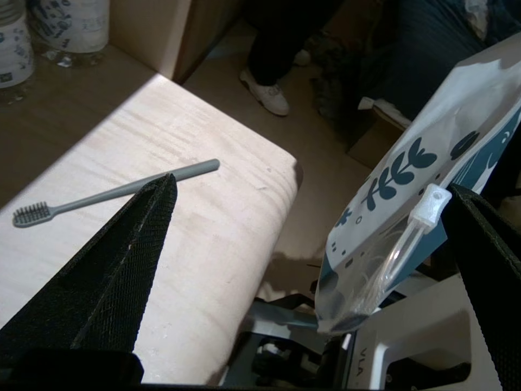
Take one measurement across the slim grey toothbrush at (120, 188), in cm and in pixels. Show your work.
Actual size ≈ 17.8 cm
Edge pixels: (12, 221), (217, 159)
Size in pixels = √((217 - 12)² + (221 - 159)²) = 214 px
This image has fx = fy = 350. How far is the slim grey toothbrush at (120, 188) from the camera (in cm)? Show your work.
Depth = focal length × actual size / size in pixels = 350 × 17.8 / 214 = 29.1 cm
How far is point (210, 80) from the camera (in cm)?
150.5
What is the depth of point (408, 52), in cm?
123.3
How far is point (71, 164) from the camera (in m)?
0.303
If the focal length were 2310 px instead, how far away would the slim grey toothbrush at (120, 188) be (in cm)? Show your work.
Depth = focal length × actual size / size in pixels = 2310 × 17.8 / 214 = 192.1 cm
